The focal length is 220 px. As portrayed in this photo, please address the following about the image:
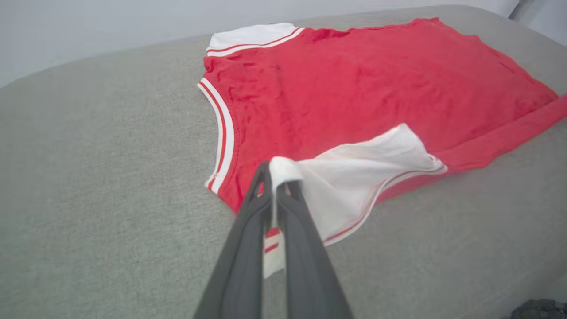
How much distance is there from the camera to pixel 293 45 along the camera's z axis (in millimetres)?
338

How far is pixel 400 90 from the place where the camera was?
10.61 inches

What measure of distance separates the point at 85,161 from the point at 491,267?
0.388 metres

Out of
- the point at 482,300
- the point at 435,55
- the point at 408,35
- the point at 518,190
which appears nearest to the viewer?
the point at 482,300

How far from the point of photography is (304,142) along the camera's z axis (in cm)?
22.2

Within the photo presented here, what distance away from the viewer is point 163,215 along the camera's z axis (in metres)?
0.184

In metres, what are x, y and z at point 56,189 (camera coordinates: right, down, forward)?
(-0.220, 0.035, 0.197)

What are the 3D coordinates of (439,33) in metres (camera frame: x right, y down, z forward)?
(0.276, -0.212, 0.371)

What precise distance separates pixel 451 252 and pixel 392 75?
0.721 feet

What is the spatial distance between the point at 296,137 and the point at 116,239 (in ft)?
0.598

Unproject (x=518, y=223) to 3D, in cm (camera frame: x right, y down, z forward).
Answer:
(22.2, 6.7, 19.2)

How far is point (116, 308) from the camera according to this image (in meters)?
0.148

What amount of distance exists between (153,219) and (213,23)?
56.6 centimetres

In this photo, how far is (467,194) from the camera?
0.203m

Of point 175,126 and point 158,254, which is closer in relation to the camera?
point 158,254

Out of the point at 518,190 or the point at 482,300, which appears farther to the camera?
the point at 518,190

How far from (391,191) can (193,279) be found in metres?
0.181

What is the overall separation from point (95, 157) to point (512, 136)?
1.511 ft

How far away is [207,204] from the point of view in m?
0.189

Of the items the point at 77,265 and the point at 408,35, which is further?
the point at 408,35

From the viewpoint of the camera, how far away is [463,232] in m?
0.183

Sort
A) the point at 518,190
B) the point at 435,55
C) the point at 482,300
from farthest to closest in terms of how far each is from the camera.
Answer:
the point at 435,55, the point at 518,190, the point at 482,300

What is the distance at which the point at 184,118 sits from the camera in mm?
248
